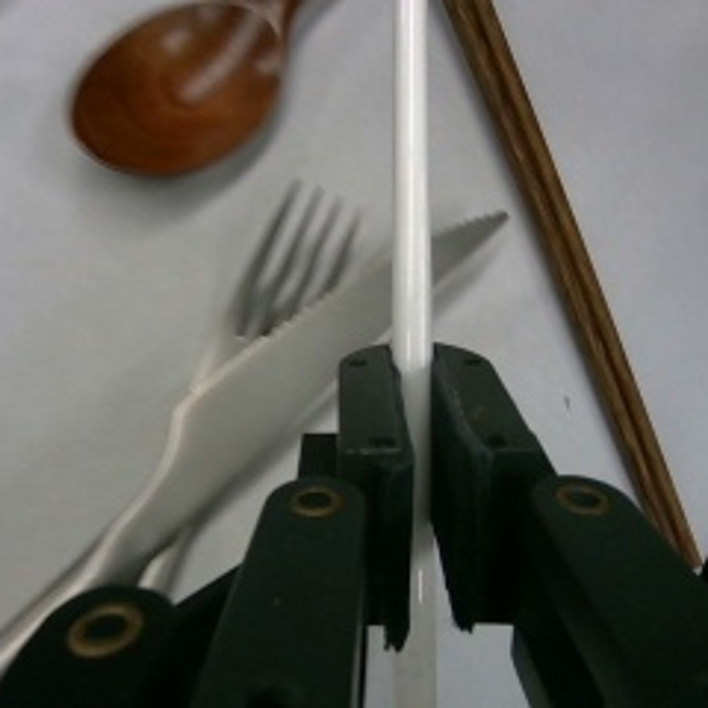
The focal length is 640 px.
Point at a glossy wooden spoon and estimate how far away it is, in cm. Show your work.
Position in the image: (175, 95)
Endpoints: (78, 87), (278, 87)
Apparent span = 278 - 78 = 200 px
True span ≈ 4.9 cm
Depth = focal length × true span / apparent span = 640 × 4.9 / 200 = 15.7 cm
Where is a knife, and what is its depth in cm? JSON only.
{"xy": [264, 387], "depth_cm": 14.6}
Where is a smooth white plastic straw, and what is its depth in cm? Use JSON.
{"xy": [411, 287], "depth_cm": 10.2}
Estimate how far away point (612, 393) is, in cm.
17.6
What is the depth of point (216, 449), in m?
0.14
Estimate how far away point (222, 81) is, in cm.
16.0
